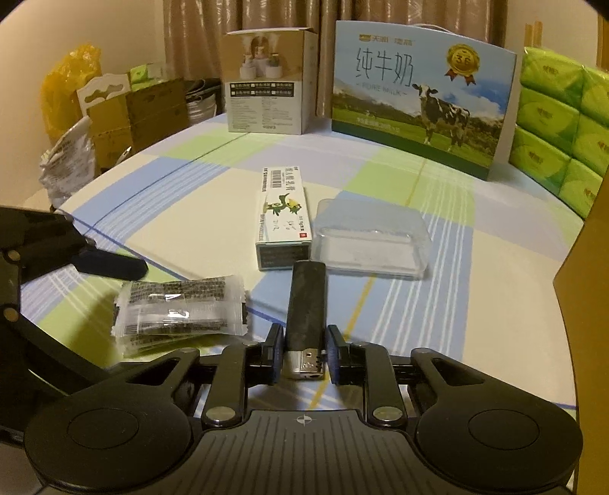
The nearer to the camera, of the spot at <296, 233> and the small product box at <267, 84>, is the spot at <296, 233>.
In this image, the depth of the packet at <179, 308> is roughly 16 centimeters.
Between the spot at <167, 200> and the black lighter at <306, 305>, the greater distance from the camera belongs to the spot at <167, 200>.
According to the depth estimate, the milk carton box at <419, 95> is 33 centimeters from the camera.
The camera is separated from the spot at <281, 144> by 40 centimeters.
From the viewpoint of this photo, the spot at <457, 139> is 33 centimeters away.
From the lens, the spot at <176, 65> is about 133 centimeters away.
